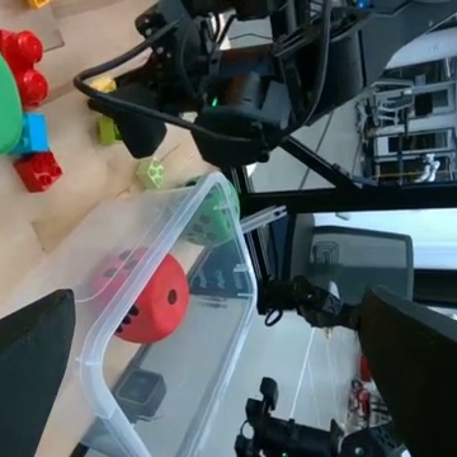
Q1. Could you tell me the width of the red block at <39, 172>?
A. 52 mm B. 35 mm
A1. B

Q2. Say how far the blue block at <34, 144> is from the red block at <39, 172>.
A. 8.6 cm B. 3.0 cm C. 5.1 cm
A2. B

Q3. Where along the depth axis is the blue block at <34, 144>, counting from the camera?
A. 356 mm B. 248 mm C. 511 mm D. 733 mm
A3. A

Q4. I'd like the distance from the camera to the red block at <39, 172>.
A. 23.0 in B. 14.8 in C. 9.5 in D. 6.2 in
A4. B

